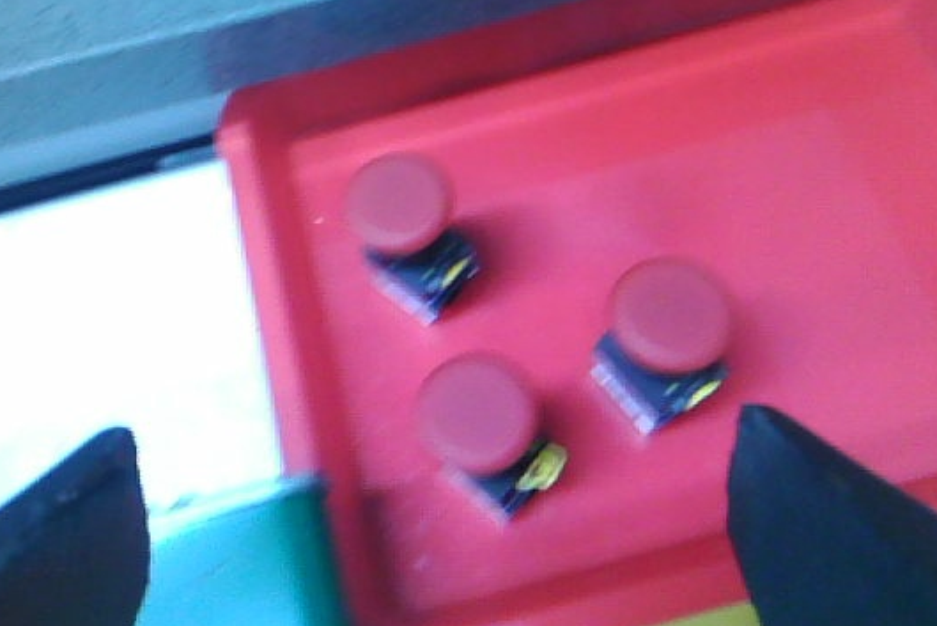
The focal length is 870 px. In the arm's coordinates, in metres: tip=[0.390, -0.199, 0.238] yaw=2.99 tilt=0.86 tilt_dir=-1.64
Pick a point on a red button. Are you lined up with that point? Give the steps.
Red button: at (479, 415)
Where the gripper would land if lowered straight down: (508, 623)
Gap right in the picture ≈ -0.004 m
Gap up in the picture ≈ 0.052 m
Picture right, in the arm's axes = (cos(yaw), sin(yaw)) = (cos(2.99), sin(2.99)) = (-0.989, 0.151)
Picture up, in the arm's axes = (-sin(yaw), cos(yaw)) = (-0.151, -0.989)
Move = gap right · picture right + gap up · picture up = -0.004 · (-0.989, 0.151) + 0.052 · (-0.151, -0.989) = (-0.004, -0.052) m
Goal = tip + move = (0.390, -0.199) + (-0.004, -0.052) = (0.386, -0.251) m
Length of the move = √((-0.004)² + (-0.052)²) = 0.052 m
Lined up (within 0.02 m)? 0.052 ≥ 0.02, so no
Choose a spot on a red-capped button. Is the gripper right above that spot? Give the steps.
Red-capped button: at (401, 199)
Where the gripper would land if lowered straight down: (508, 623)
Gap right in the picture ≈ -0.026 m
Gap up in the picture ≈ 0.125 m
Picture right, in the arm's axes = (cos(yaw), sin(yaw)) = (cos(2.99), sin(2.99)) = (-0.989, 0.151)
Picture up, in the arm's axes = (-sin(yaw), cos(yaw)) = (-0.151, -0.989)
Move = gap right · picture right + gap up · picture up = -0.026 · (-0.989, 0.151) + 0.125 · (-0.151, -0.989) = (0.007, -0.128) m
Goal = tip + move = (0.390, -0.199) + (0.007, -0.128) = (0.397, -0.327) m
Length of the move = √(0.007² + (-0.128)²) = 0.128 m
Lined up (within 0.02 m)? 0.128 ≥ 0.02, so no
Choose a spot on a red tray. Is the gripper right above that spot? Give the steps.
Red tray: at (778, 116)
Where the gripper would land if lowered straight down: (508, 623)
Gap right in the picture ≈ 0.126 m
Gap up in the picture ≈ 0.198 m
Picture right, in the arm's axes = (cos(yaw), sin(yaw)) = (cos(2.99), sin(2.99)) = (-0.989, 0.151)
Picture up, in the arm's axes = (-sin(yaw), cos(yaw)) = (-0.151, -0.989)
Move = gap right · picture right + gap up · picture up = 0.126 · (-0.989, 0.151) + 0.198 · (-0.151, -0.989) = (-0.155, -0.177) m
Goal = tip + move = (0.390, -0.199) + (-0.155, -0.177) = (0.235, -0.376) m
Length of the move = √((-0.155)² + (-0.177)²) = 0.235 m
Lined up (within 0.02 m)? 0.235 ≥ 0.02, so no
